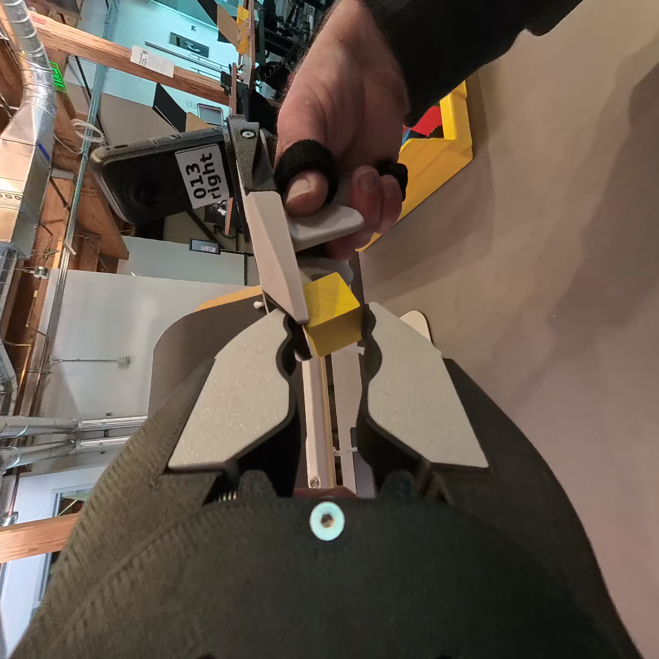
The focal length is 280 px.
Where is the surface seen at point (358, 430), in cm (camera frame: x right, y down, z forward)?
(0.8, 2.9, 7.8)

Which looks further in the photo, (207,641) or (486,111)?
(486,111)

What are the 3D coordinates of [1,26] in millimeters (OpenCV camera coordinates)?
(-3331, -3073, 2808)

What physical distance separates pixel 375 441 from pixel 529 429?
276mm

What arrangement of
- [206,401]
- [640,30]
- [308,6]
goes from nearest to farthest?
[206,401] < [640,30] < [308,6]

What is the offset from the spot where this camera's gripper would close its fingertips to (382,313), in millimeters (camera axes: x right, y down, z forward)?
(22, 4, -27)

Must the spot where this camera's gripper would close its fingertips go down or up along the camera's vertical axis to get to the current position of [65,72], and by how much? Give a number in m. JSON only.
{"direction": "up", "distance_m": 4.340}

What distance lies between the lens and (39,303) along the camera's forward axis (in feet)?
11.54

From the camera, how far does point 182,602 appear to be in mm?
40

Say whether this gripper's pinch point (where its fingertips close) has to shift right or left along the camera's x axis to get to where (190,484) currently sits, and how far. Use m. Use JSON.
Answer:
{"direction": "left", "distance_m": 0.030}

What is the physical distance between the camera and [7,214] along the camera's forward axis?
100.32 inches

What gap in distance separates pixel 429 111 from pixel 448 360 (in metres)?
0.39

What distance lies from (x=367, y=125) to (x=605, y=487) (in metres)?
0.32

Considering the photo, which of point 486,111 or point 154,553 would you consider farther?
point 486,111

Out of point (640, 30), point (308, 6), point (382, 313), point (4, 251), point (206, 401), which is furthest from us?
point (308, 6)

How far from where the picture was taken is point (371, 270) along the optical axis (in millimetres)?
533

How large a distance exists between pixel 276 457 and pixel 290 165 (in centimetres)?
13.2

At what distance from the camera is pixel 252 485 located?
0.06 meters

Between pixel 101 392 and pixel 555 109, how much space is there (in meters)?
4.97

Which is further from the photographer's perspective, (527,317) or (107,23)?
(107,23)

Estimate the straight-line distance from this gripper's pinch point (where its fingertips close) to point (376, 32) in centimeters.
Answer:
16.3

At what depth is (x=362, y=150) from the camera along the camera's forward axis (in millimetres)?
183

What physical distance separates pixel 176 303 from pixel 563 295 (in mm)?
5075

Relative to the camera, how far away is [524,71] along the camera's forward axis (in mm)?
279

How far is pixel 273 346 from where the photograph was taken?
97 mm

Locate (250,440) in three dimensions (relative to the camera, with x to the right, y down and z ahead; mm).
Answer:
(-19, 27, 67)

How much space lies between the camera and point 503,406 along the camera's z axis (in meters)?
0.29
